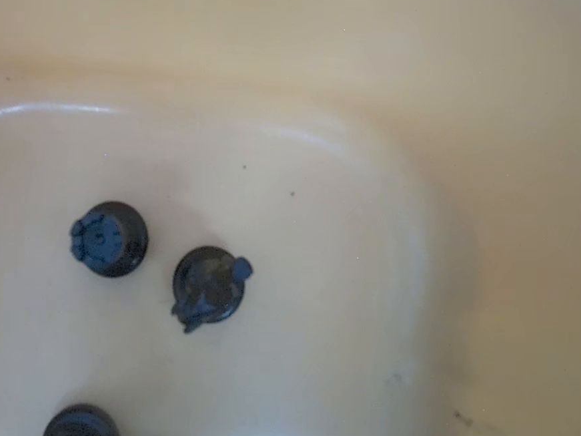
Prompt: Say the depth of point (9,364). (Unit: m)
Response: 0.102 m

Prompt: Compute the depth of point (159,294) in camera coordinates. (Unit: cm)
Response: 11.2 cm

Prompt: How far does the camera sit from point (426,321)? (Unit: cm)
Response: 12.4 cm

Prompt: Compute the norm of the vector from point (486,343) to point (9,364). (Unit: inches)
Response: 4.5 in

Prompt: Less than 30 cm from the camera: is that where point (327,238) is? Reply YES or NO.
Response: YES

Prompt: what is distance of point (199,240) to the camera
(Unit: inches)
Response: 4.5 in

